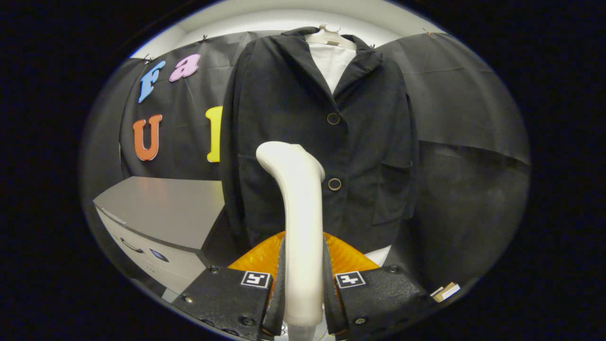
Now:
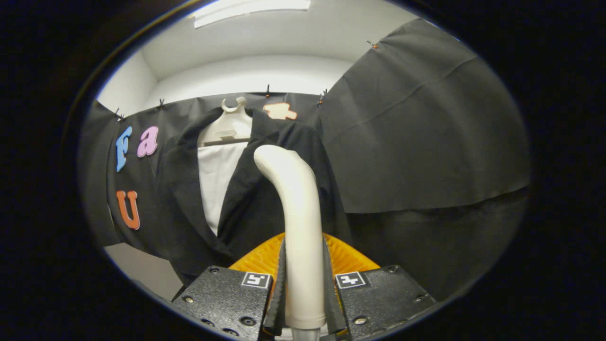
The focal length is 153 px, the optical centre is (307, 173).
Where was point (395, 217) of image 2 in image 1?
[434, 149]
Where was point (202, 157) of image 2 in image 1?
[314, 48]
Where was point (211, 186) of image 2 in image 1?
[325, 66]
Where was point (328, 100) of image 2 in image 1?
[381, 51]
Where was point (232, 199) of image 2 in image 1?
[352, 76]
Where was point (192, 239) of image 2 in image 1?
[296, 105]
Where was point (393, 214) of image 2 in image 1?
[433, 146]
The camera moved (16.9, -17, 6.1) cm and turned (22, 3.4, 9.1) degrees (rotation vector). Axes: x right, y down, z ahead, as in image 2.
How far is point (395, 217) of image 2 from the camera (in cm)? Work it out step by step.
Same point in image 1: (434, 149)
Lens distortion: too large to triangulate
Depth by eye ≈ 41.2 cm
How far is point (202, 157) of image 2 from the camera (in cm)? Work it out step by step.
Same point in image 1: (314, 48)
Lens distortion: too large to triangulate
Depth by eye ≈ 25.2 cm
